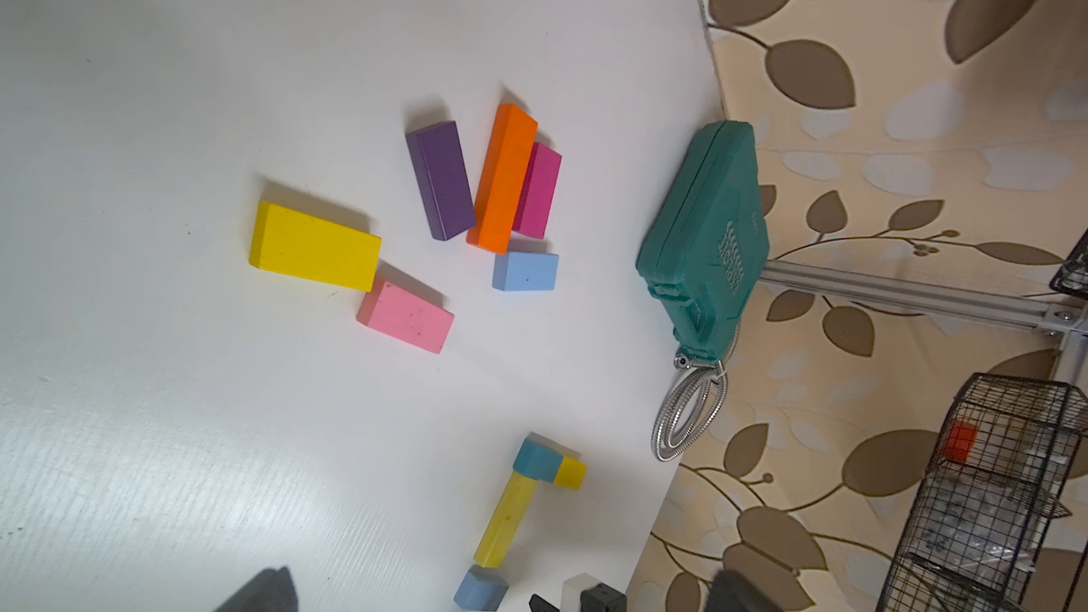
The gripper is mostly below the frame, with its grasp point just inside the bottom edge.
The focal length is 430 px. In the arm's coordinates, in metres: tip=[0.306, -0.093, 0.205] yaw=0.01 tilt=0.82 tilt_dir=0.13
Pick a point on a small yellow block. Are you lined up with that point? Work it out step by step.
Small yellow block: at (300, 245)
Going straight down, the gripper lands at: (230, 355)
Offset right in the picture ≈ 0.036 m
Offset up in the picture ≈ 0.049 m
Picture right, in the arm's axes = (cos(yaw), sin(yaw)) = (cos(0.01), sin(0.01)) = (1.000, 0.010)
Picture up, in the arm's axes = (-sin(yaw), cos(yaw)) = (-0.010, 1.000)
Move = offset right · picture right + offset up · picture up = 0.036 · (1.000, 0.010) + 0.049 · (-0.010, 1.000) = (0.036, 0.049) m
Goal = tip + move = (0.306, -0.093) + (0.036, 0.049) = (0.342, -0.044) m
Length of the move = √(0.036² + 0.049²) = 0.061 m
Lined up (within 0.02 m)? 0.061 ≥ 0.02, so no
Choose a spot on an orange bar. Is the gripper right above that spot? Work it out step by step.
Orange bar: at (512, 139)
Going straight down, the gripper lands at: (230, 355)
Offset right in the picture ≈ 0.184 m
Offset up in the picture ≈ 0.097 m
Picture right, in the arm's axes = (cos(yaw), sin(yaw)) = (cos(0.01), sin(0.01)) = (1.000, 0.010)
Picture up, in the arm's axes = (-sin(yaw), cos(yaw)) = (-0.010, 1.000)
Move = offset right · picture right + offset up · picture up = 0.184 · (1.000, 0.010) + 0.097 · (-0.010, 1.000) = (0.183, 0.099) m
Goal = tip + move = (0.306, -0.093) + (0.183, 0.099) = (0.489, 0.006) m
Length of the move = √(0.183² + 0.099²) = 0.208 m
Lined up (within 0.02 m)? 0.208 ≥ 0.02, so no
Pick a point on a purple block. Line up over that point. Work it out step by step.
Purple block: at (436, 152)
Going straight down, the gripper lands at: (230, 355)
Offset right in the picture ≈ 0.122 m
Offset up in the picture ≈ 0.089 m
Picture right, in the arm's axes = (cos(yaw), sin(yaw)) = (cos(0.01), sin(0.01)) = (1.000, 0.010)
Picture up, in the arm's axes = (-sin(yaw), cos(yaw)) = (-0.010, 1.000)
Move = offset right · picture right + offset up · picture up = 0.122 · (1.000, 0.010) + 0.089 · (-0.010, 1.000) = (0.121, 0.090) m
Goal = tip + move = (0.306, -0.093) + (0.121, 0.090) = (0.427, -0.003) m
Length of the move = √(0.121² + 0.090²) = 0.151 m
Lined up before moving (within 0.02 m)? 0.151 ≥ 0.02, so no
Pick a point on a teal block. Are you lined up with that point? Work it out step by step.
Teal block: at (538, 461)
Going straight down, the gripper lands at: (230, 355)
Offset right in the picture ≈ 0.227 m
Offset up in the picture ≈ -0.168 m
Picture right, in the arm's axes = (cos(yaw), sin(yaw)) = (cos(0.01), sin(0.01)) = (1.000, 0.010)
Picture up, in the arm's axes = (-sin(yaw), cos(yaw)) = (-0.010, 1.000)
Move = offset right · picture right + offset up · picture up = 0.227 · (1.000, 0.010) + (-0.168) · (-0.010, 1.000) = (0.229, -0.166) m
Goal = tip + move = (0.306, -0.093) + (0.229, -0.166) = (0.535, -0.259) m
Length of the move = √(0.229² + (-0.166)²) = 0.283 m
Lined up (within 0.02 m)? 0.283 ≥ 0.02, so no
